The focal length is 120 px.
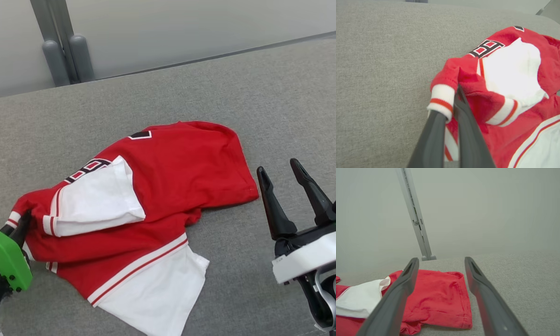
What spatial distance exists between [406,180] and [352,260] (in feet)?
2.520

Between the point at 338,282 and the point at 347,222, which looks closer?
the point at 338,282

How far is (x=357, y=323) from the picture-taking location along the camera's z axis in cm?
21.0

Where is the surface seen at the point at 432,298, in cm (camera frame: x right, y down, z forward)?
(-3.2, 10.0, 24.4)

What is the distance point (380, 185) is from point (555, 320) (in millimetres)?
890

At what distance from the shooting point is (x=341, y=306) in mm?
206

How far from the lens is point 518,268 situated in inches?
13.69

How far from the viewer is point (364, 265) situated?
0.890 meters

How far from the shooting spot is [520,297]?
25.5 centimetres

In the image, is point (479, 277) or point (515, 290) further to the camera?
point (515, 290)

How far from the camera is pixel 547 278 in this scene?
11.61 inches

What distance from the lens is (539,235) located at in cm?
74.0

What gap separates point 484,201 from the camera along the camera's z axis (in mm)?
663

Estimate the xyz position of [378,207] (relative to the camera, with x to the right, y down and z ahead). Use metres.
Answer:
(-0.442, -0.289, 0.688)

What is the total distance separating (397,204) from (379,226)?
205 mm

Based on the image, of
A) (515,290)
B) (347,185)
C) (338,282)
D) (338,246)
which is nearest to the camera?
(515,290)

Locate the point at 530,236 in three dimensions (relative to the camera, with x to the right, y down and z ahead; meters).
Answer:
(0.508, -0.096, 0.746)

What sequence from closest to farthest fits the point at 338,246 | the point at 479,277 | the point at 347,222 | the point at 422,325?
the point at 479,277
the point at 422,325
the point at 347,222
the point at 338,246

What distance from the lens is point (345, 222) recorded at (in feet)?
2.399

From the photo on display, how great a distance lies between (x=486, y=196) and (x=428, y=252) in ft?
1.648

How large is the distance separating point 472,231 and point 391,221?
53.4cm

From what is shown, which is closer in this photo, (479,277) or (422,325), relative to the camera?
(479,277)

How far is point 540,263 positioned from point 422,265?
388mm
